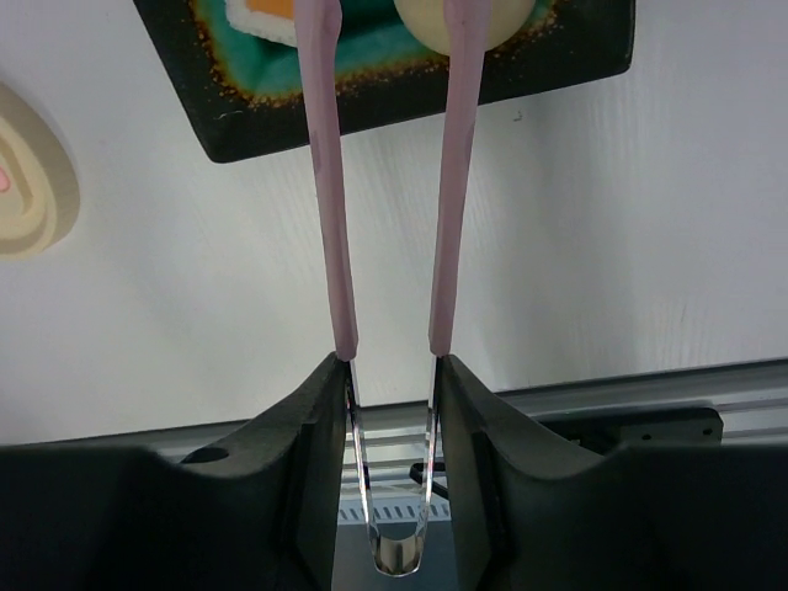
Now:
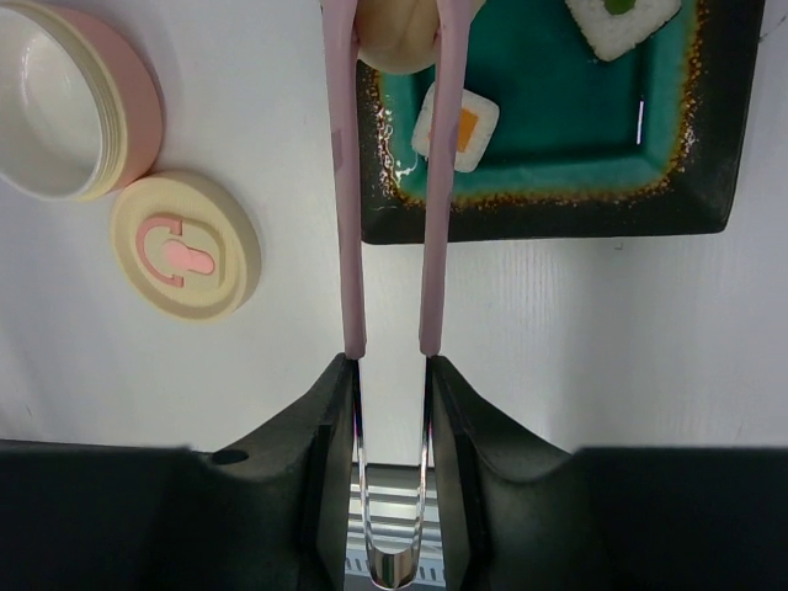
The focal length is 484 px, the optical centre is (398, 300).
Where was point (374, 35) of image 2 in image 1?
moved
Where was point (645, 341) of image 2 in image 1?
[568, 228]
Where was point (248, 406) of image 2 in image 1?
[160, 376]
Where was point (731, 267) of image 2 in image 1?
[652, 121]
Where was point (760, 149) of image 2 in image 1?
out of view
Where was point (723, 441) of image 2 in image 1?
[669, 327]
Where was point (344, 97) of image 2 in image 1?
moved
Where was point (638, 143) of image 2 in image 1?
out of view
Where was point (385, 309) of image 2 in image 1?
[273, 241]
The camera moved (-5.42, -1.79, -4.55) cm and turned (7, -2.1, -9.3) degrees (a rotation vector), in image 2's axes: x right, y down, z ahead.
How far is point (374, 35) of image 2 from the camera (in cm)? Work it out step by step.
Match in image 1: it moved, so can't triangulate
Estimated depth ≈ 12.4 cm
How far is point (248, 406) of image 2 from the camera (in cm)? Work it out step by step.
Match in image 1: (160, 376)
Lens distortion: small
Without the rotation = (160, 376) rotated by (-7, 2.1, 9.3) degrees = (163, 397)
Shift in x = 163 - 248 = -85 px
Pixels from centre = 163 - 398 = -235 px
Depth = (focal length · move right - pixels from centre · move ahead) / shift = (484 · (-5.42) - (-235) · (-4.55)) / (-85) = (-2623.28 - 1069.25) / (-85) = -3692.53 / (-85) = 43.4 cm
